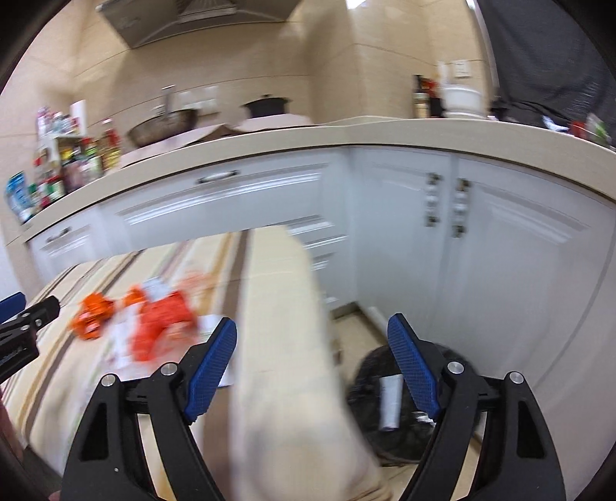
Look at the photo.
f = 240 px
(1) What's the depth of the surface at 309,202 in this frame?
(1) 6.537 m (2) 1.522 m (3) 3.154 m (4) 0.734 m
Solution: 4
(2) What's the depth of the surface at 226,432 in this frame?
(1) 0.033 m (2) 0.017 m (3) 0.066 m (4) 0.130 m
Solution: 4
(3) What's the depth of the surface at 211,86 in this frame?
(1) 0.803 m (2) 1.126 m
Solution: 1
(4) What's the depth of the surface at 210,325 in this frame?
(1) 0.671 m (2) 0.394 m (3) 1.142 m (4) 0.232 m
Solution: 4
